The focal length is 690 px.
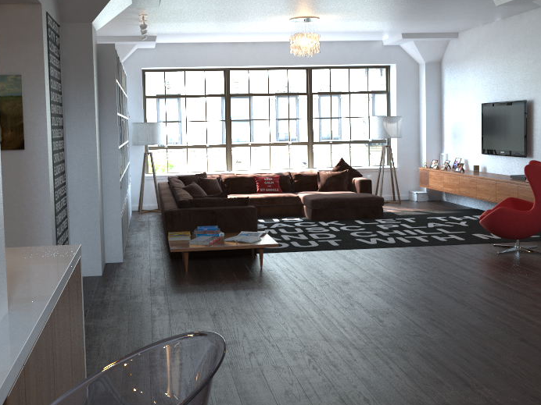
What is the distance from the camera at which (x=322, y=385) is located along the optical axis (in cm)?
401

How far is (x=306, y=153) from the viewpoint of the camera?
13246 mm

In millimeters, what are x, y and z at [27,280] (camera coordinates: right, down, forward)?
(-1018, 328, 2873)

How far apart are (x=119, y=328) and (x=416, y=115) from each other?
30.4 feet

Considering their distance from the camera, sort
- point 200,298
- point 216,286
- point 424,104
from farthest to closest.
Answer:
1. point 424,104
2. point 216,286
3. point 200,298

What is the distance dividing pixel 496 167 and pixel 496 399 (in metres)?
7.76

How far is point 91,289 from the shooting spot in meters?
6.38

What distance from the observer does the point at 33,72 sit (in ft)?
17.9

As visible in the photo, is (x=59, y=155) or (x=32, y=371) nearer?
(x=32, y=371)

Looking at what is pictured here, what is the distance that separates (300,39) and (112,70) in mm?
3281

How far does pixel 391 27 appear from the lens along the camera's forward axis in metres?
11.1

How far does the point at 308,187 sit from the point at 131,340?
7.29 m

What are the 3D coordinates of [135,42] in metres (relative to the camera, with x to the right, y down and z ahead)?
(-2.23, -2.65, 11.25)

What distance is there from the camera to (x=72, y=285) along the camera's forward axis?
3281 millimetres

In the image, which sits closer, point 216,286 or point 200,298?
point 200,298

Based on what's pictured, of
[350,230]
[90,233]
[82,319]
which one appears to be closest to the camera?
[82,319]

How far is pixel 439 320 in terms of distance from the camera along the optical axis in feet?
17.3

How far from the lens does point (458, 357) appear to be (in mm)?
4467

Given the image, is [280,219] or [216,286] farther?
[280,219]

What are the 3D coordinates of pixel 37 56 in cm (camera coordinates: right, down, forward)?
(-187, -118, 544)

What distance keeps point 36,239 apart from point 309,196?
19.4 feet

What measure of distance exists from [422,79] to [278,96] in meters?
2.67

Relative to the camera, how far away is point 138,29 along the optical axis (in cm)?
1037
